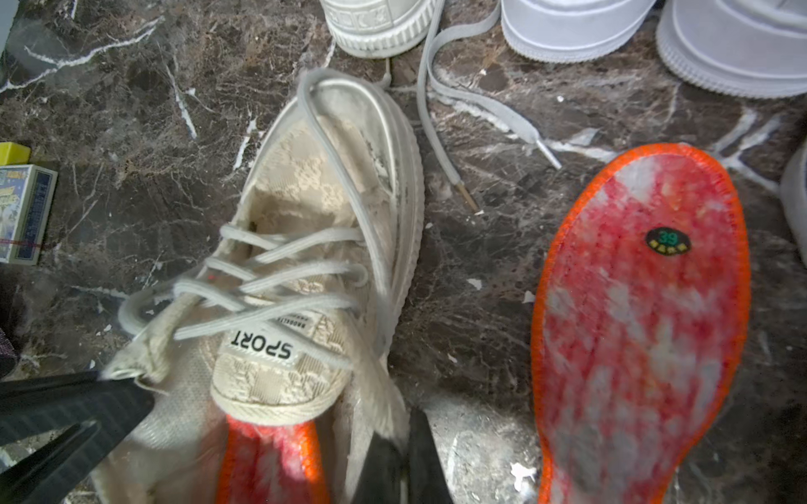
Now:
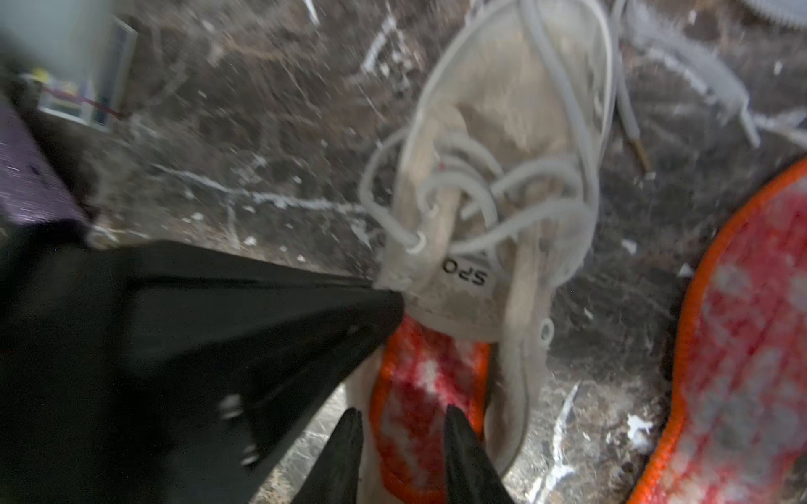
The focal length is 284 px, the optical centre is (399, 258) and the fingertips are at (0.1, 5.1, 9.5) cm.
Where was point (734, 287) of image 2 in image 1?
[563, 308]
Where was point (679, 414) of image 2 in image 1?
[546, 455]
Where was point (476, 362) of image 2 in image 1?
[302, 444]
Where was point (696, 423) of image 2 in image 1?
[557, 463]
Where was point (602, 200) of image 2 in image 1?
[441, 244]
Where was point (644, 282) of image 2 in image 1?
[495, 316]
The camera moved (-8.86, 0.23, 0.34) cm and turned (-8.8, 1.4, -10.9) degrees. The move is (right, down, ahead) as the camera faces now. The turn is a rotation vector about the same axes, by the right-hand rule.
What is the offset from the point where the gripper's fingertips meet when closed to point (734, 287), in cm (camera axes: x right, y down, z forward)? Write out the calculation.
In image 1: (563, 308)
Lens distortion: small
Without the rotation = (563, 308) rotated by (8.8, -1.4, 10.9) degrees = (542, 292)
Shift in x = 542 - 734 = -192 px
Pixels from centre = 542 - 399 = 143 px
Depth = (focal length * move right - pixels from centre * move ahead) / shift = (284 * (-8.86) - 143 * 0.34) / (-192) = (-2516.24 - 48.62) / (-192) = -2564.86 / (-192) = 13.4 cm
Right of the camera ~ 16.0 cm
Down from the camera ~ 1.3 cm
Offset = (right, down, depth) - fingertips = (16.0, 1.3, 13.4) - (0.1, 5.1, 9.5) = (15.9, -3.8, 3.9) cm
If I closed now, would that point be between the fingertips? no
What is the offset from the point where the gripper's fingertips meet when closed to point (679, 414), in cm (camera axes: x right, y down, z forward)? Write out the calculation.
In image 1: (546, 455)
Lens distortion: small
Without the rotation = (546, 455) rotated by (8.8, -1.4, 10.9) degrees = (493, 415)
Shift in x = 493 - 679 = -186 px
Pixels from centre = 493 - 399 = 94 px
Depth = (focal length * move right - pixels from centre * move ahead) / shift = (284 * (-8.86) - 94 * 0.34) / (-186) = (-2516.24 - 31.96) / (-186) = -2548.2 / (-186) = 13.7 cm
Right of the camera ~ 13.6 cm
Down from the camera ~ 7.1 cm
Offset = (right, down, depth) - fingertips = (13.6, 7.1, 13.7) - (0.1, 5.1, 9.5) = (13.5, 2.0, 4.2) cm
If I closed now, would that point be between the fingertips? no
